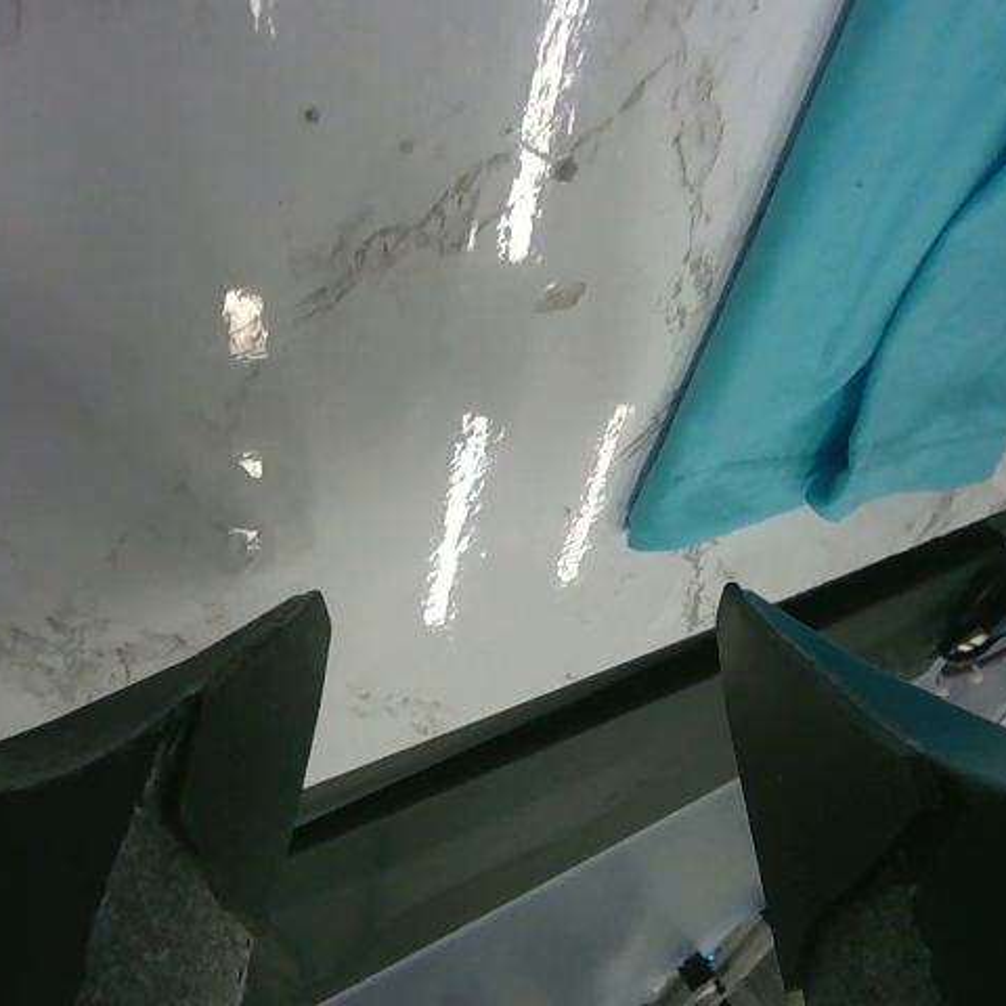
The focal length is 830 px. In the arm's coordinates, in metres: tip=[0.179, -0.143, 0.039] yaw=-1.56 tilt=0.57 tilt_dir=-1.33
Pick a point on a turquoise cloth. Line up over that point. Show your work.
Turquoise cloth: pixel (986, 145)
Spot straight below the gripper: (428, 499)
Gap right in the picture ~ 0.145 m
Gap up in the picture ~ 0.046 m
Picture right, in the arm's axes = (cos(yaw), sin(yaw)) = (cos(-1.56), sin(-1.56)) = (0.011, -1.000)
Picture up, in the arm's axes = (-sin(yaw), cos(yaw)) = (1.000, 0.011)
Move = gap right * picture right + gap up * picture up = 0.145 * (0.011, -1.000) + 0.046 * (1.000, 0.011) = (0.048, -0.144) m
Goal = tip + move = (0.179, -0.143) + (0.048, -0.144) = (0.227, -0.287) m
Length of the move = sqrt(0.048**2 + (-0.144)**2) = 0.152 m
Lined up to begin with (within 0.02 m)? 0.152 >= 0.02, so no
